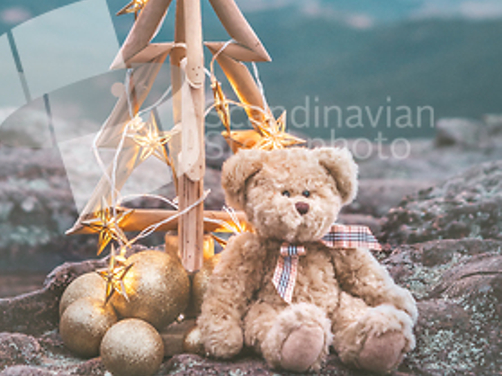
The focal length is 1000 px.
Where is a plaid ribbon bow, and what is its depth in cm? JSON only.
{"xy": [330, 240], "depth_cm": 87.4}
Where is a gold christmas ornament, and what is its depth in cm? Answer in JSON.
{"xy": [153, 288], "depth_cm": 87.4}
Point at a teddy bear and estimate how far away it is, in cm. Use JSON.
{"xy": [303, 270], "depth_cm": 86.6}
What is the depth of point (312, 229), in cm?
83.5
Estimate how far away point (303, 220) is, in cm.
83.0
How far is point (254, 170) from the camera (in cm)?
85.8
